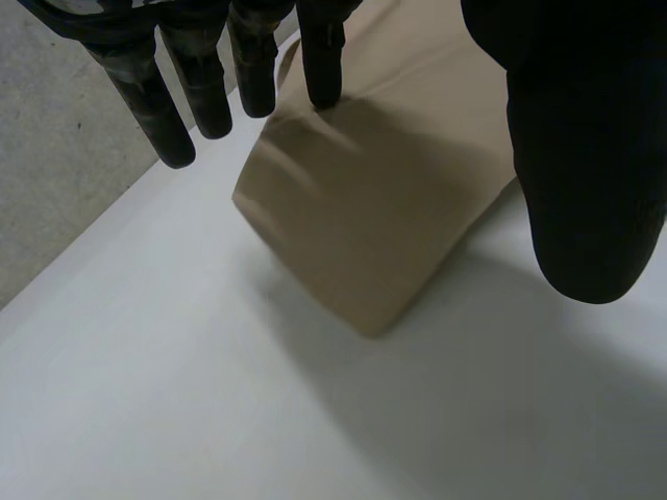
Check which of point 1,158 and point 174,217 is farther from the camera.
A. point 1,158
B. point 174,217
A
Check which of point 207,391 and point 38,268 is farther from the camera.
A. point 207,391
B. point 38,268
B
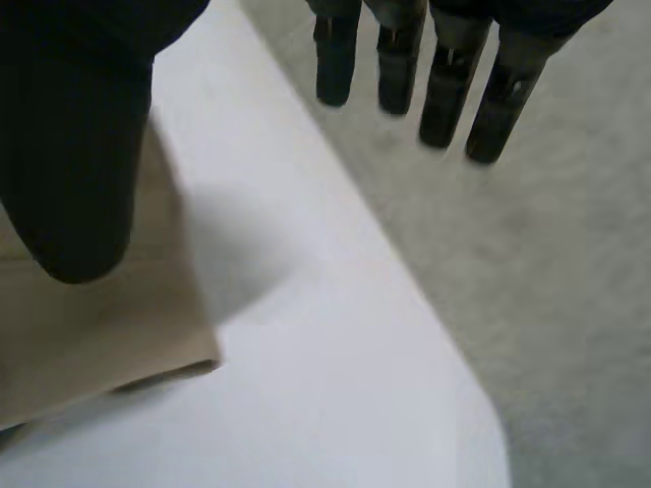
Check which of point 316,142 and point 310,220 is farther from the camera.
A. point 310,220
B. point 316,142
B
